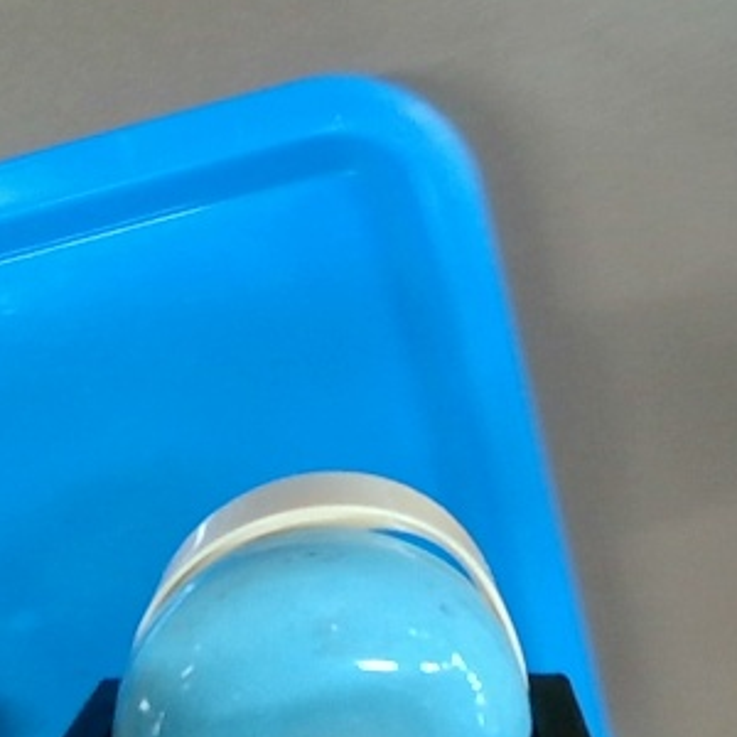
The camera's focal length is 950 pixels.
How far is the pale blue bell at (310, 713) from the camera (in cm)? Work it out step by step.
True span ≈ 5.5 cm
Edges: (117, 720), (530, 707)
Apparent span = √((530 - 117)² + (720 - 707)²) = 413 px
Depth = focal length · true span / apparent span = 950 · 5.5 / 413 = 12.7 cm
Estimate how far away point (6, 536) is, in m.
0.29
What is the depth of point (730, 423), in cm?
28.4
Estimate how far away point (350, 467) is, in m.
0.28
